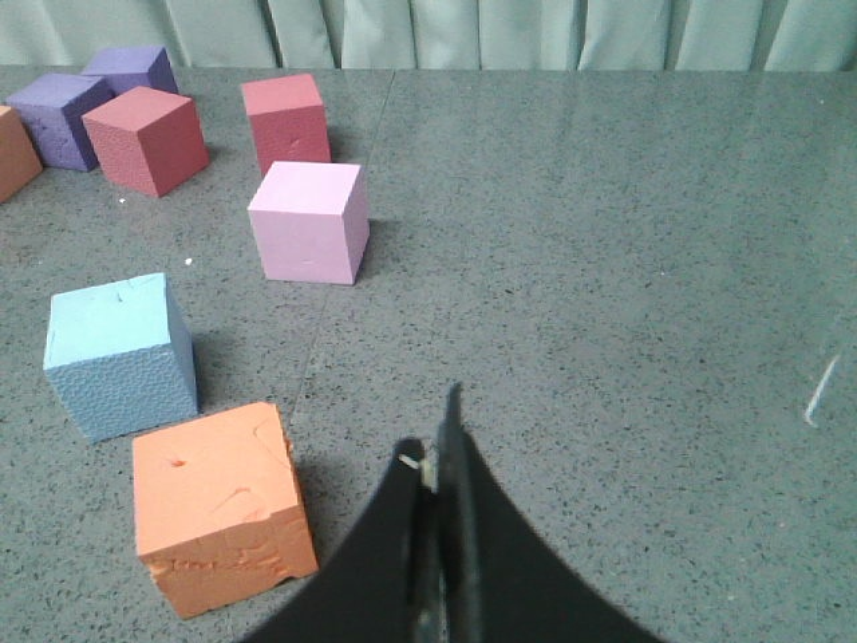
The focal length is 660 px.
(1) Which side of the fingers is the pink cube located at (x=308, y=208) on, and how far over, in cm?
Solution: 8 left
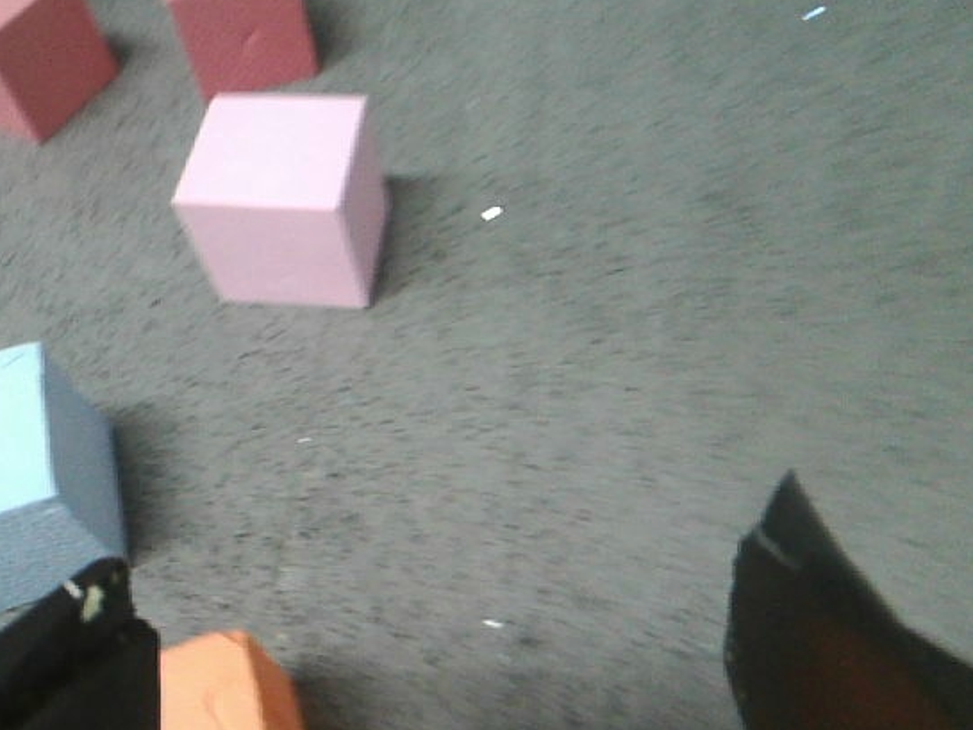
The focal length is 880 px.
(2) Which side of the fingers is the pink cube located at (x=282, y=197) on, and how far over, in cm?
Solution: 5 left
